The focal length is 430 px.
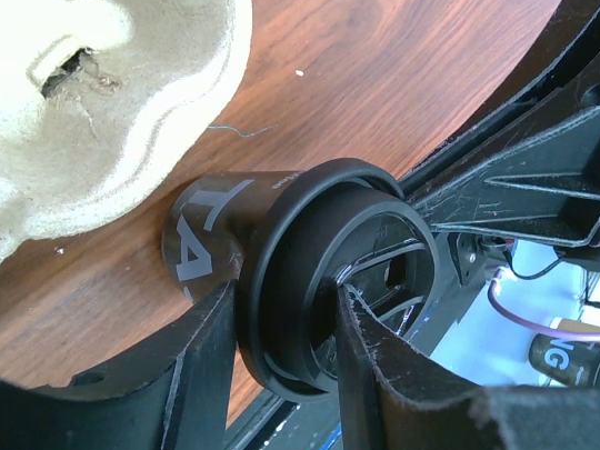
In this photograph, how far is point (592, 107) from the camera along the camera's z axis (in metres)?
0.14

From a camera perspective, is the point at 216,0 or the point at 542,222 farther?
the point at 542,222

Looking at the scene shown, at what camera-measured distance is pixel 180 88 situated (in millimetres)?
125

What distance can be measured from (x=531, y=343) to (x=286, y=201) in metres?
0.69

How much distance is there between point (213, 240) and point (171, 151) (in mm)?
51

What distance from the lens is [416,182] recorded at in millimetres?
180

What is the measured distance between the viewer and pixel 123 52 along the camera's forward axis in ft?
0.46

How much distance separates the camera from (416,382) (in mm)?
70

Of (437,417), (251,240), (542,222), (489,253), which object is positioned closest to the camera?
(437,417)

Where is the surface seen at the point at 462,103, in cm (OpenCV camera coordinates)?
(14.4, -10.7, 37.7)

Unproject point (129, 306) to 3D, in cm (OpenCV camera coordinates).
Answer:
(-8.0, 3.8, 20.5)

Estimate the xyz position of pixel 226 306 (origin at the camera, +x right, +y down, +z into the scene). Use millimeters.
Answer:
(-21, 23, 121)

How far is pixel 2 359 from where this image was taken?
173 mm

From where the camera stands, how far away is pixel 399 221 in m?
0.15

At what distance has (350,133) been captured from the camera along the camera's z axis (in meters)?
0.28

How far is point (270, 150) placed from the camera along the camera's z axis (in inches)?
9.51

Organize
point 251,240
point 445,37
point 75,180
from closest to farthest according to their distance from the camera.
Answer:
point 75,180, point 251,240, point 445,37

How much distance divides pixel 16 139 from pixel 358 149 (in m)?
0.21

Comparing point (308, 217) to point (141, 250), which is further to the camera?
point (141, 250)

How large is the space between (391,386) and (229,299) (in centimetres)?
6.8

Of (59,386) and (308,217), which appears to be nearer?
(308,217)

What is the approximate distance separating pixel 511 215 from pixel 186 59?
0.14m

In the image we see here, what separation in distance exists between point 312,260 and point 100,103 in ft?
0.25
